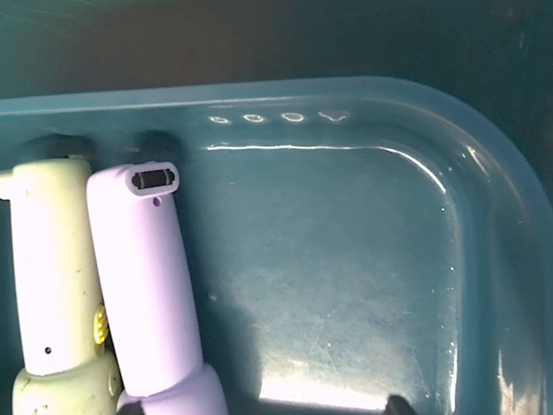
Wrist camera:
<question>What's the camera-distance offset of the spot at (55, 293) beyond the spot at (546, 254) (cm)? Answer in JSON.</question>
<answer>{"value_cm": 7}</answer>
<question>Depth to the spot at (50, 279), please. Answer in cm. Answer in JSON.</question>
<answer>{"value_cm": 19}</answer>
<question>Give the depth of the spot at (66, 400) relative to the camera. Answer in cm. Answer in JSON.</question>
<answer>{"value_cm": 19}</answer>
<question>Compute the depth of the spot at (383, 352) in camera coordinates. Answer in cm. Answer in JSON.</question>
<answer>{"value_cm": 20}</answer>
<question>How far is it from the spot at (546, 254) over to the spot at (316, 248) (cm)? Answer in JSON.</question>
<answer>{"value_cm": 9}</answer>
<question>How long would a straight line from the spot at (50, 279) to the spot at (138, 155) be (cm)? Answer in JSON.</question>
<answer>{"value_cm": 6}</answer>
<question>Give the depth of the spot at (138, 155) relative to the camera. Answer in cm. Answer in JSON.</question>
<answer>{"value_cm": 21}</answer>
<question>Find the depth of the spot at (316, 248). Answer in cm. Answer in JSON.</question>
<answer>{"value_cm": 20}</answer>
